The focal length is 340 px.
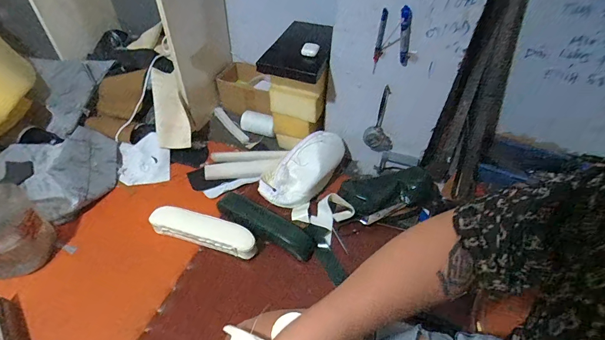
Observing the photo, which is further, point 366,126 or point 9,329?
point 366,126

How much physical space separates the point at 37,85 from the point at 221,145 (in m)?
0.63

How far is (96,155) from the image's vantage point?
39.96 inches

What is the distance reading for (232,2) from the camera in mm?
1256

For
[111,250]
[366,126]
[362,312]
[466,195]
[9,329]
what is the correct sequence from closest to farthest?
[362,312], [9,329], [111,250], [366,126], [466,195]

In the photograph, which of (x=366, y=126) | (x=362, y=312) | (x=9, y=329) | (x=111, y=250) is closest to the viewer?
(x=362, y=312)

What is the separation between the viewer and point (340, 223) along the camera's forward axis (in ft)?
3.10

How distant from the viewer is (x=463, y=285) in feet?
1.16

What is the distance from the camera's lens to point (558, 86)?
42.09 inches

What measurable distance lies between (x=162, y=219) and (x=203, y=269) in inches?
6.79

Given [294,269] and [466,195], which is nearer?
[294,269]

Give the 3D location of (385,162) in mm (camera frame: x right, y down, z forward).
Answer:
(271, -26, 1104)

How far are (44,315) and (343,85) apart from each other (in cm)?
91.6

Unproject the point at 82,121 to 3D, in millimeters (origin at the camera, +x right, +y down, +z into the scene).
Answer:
(-723, -160, 1109)

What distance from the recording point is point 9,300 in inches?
29.95

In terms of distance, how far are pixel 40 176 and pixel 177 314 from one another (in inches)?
25.50

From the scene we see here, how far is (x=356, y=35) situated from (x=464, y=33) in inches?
10.74

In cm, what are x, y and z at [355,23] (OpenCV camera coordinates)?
(12.7, -35.4, 81.4)

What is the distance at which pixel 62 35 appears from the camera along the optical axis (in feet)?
3.81

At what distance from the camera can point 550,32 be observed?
3.324ft

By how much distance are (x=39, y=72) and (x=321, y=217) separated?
108.9 centimetres

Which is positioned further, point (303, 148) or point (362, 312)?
point (303, 148)

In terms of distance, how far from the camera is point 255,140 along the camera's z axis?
117.0 centimetres
